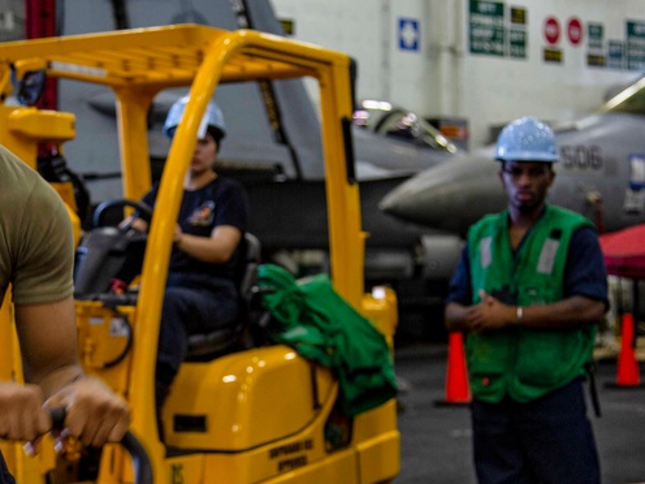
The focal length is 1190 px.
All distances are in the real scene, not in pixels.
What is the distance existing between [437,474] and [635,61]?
15249 mm

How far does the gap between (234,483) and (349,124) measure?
1.48 metres

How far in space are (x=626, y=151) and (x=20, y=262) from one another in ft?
41.4

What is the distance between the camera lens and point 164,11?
9.47 metres

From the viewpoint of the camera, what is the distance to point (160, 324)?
388 centimetres

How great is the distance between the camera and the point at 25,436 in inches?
58.5

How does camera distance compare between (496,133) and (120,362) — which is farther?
(496,133)

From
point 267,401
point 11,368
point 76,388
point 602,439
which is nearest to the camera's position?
point 76,388

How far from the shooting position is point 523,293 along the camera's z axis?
400cm

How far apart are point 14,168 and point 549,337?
7.80ft

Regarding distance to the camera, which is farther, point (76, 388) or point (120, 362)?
point (120, 362)

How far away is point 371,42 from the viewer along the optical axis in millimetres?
17463

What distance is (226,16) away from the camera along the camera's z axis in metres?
10.3

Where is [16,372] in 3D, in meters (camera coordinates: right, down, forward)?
(-0.90, 0.38, 3.43)

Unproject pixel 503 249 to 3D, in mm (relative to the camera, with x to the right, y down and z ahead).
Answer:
(609, 27, 4093)

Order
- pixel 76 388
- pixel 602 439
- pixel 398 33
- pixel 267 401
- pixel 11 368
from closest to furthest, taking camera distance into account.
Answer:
pixel 76 388 → pixel 11 368 → pixel 267 401 → pixel 602 439 → pixel 398 33

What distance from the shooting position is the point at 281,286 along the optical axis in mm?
4634

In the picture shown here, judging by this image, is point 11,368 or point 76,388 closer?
point 76,388

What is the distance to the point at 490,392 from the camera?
12.9ft

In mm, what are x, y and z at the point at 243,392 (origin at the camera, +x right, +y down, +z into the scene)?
(-269, 515, 4039)

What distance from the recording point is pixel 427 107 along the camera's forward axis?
60.4 feet

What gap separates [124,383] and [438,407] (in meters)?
6.98

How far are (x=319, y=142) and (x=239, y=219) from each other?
23.9ft
